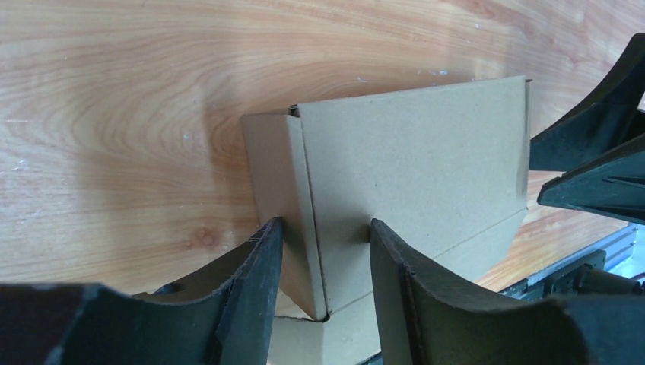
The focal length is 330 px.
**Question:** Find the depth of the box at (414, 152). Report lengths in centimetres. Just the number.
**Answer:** 16.0

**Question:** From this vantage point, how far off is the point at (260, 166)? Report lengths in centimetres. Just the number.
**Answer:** 15.3

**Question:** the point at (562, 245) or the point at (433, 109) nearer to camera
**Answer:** point at (433, 109)

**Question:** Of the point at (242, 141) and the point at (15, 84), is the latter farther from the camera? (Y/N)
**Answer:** N

